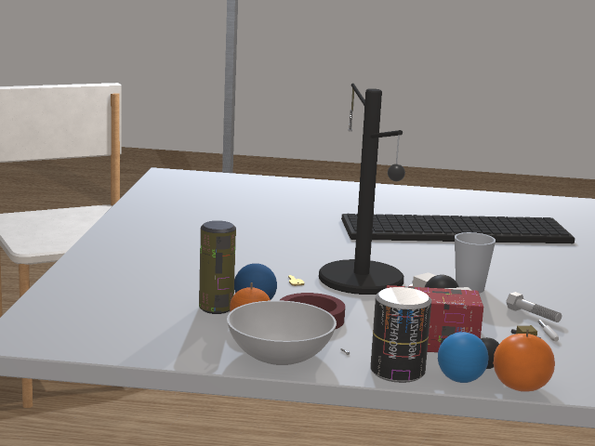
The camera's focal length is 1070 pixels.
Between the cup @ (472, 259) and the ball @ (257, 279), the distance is 1.2 feet.
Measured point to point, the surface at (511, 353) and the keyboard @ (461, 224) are 2.4 feet apart.
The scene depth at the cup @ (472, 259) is 5.7 feet.
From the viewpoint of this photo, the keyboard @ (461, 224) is 6.8 feet away.
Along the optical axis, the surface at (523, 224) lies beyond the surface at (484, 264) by 1.2 feet.
